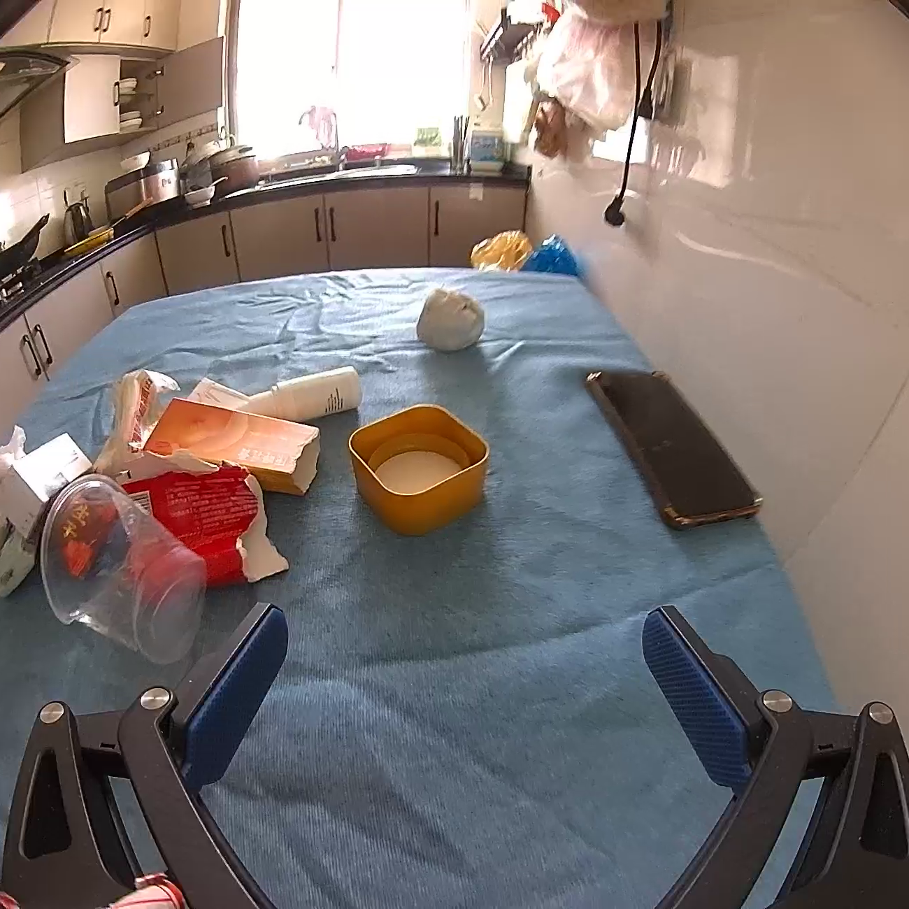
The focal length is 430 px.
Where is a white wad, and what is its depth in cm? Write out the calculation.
Pixel: (451, 319)
Opposite edges: (421, 310), (482, 334)
Size in the image = √((482 − 421)² + (334 − 310)²) = 66 px
True size ≈ 5.7 cm
Distance from the camera = focal length × true size ÷ size in the image = 430 × 5.7 ÷ 66 = 37.1 cm
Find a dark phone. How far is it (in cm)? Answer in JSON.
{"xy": [673, 448], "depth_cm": 27.7}
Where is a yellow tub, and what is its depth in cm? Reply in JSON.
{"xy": [419, 466], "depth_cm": 26.1}
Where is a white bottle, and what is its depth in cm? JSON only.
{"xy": [318, 396], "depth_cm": 27.7}
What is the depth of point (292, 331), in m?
0.399
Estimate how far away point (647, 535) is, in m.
0.232
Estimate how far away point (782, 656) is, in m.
0.170
